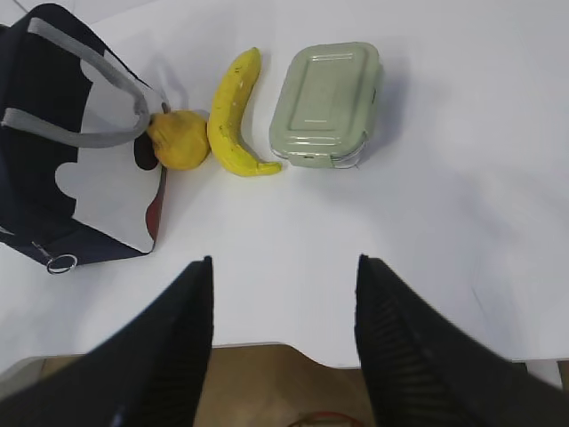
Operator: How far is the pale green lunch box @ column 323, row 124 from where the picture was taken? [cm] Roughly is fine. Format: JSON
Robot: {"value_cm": 43}
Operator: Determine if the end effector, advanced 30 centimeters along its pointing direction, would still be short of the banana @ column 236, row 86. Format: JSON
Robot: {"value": true}
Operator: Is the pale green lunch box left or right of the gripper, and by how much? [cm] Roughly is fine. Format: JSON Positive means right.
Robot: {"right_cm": 5}
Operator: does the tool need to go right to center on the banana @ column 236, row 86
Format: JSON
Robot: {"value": false}
